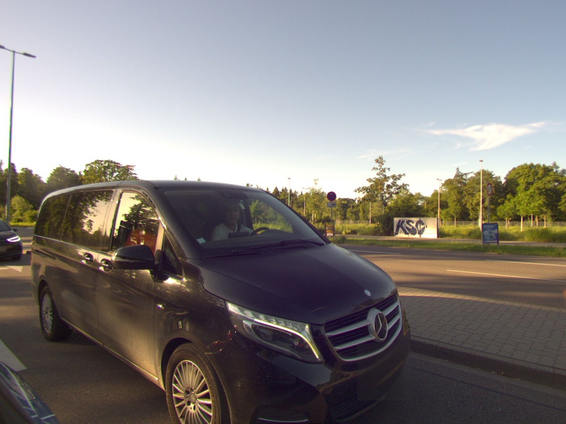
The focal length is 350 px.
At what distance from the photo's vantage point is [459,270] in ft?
30.3

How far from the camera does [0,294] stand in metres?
7.28

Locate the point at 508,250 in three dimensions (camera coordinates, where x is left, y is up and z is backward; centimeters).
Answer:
(-950, -158, -1444)

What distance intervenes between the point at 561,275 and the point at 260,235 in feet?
27.7

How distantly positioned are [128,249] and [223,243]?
105 centimetres

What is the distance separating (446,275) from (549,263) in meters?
5.08

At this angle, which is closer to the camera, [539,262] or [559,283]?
[559,283]

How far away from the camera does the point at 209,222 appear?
4.34m

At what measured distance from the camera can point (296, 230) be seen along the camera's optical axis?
149 inches

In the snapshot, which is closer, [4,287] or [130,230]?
[130,230]

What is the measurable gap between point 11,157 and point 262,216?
88.2 feet

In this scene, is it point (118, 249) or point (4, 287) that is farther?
point (4, 287)

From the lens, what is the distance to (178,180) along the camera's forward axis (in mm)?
3951

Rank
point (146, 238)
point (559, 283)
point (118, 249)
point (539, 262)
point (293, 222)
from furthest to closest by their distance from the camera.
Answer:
point (539, 262) > point (559, 283) > point (293, 222) > point (118, 249) > point (146, 238)

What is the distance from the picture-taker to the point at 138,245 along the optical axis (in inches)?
140

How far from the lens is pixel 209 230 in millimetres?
4110

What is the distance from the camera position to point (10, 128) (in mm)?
23810

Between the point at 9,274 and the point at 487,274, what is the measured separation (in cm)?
1252

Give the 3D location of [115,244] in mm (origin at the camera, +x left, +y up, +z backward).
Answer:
(1622, -309, -3510)

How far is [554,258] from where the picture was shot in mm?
12722

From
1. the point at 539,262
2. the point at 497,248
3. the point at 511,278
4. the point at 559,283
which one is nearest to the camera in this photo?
the point at 559,283

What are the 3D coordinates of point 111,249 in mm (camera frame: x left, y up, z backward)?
(1654, -354, -3483)

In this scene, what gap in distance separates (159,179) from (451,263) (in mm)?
9908
